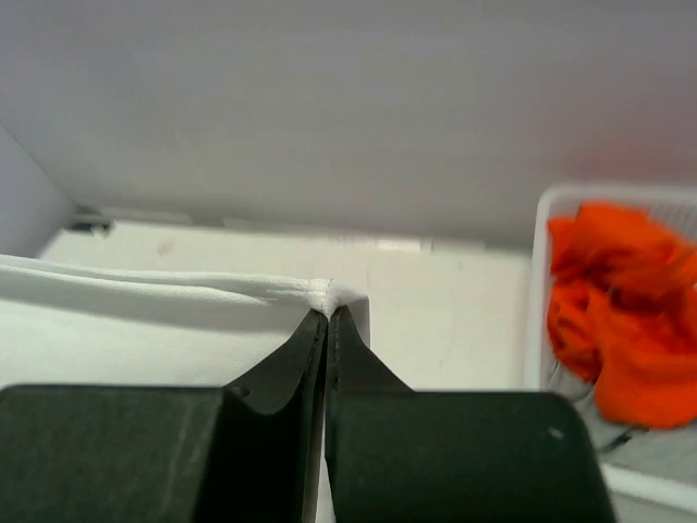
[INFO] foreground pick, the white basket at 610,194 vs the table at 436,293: The white basket.
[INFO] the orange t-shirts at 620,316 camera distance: 42 cm.
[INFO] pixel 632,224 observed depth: 42 cm.
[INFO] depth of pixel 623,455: 39 cm.
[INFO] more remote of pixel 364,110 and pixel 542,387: Pixel 364,110.
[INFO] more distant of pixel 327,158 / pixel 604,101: Pixel 327,158.
